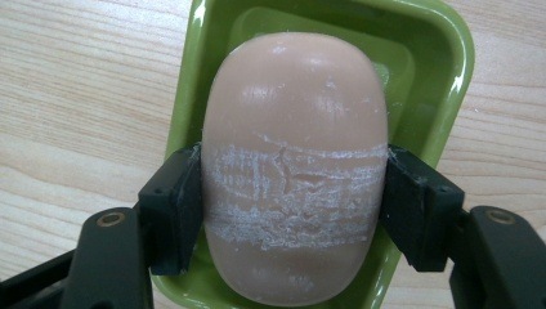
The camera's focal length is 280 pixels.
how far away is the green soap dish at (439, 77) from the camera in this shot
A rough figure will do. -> About 9 cm.
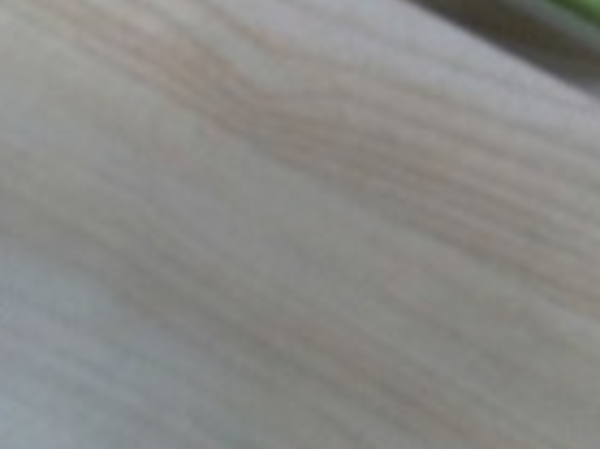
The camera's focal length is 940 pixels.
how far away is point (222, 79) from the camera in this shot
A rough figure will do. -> About 18 cm.
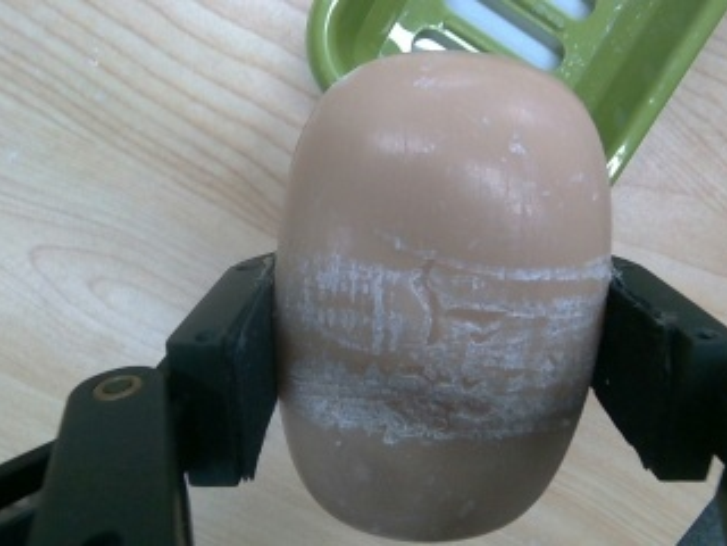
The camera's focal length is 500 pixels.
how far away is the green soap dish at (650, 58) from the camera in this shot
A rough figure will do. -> About 12 cm.
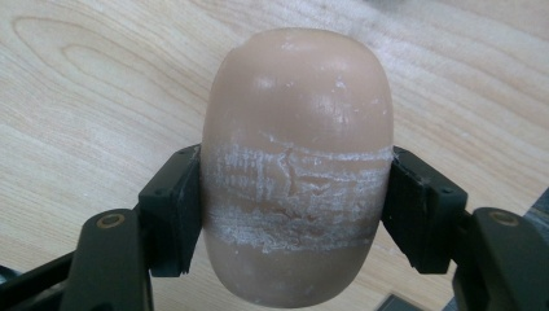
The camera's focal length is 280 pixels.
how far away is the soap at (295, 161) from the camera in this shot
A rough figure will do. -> About 7 cm.
